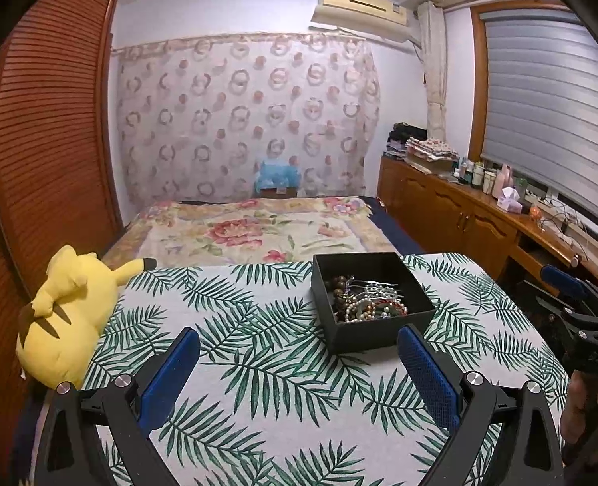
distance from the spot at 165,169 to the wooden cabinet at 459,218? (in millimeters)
They're about 2299 millimeters apart.
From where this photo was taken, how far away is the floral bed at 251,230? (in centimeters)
That's 116.7 centimeters.
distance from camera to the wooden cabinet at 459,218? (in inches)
Its depth is about 51.7 inches.
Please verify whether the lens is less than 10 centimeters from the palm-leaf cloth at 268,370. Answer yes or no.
no
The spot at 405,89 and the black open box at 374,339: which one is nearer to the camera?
The black open box at 374,339 sits closer.
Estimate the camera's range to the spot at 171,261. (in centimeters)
The camera is 88.8 centimeters from the spot at 171,261.
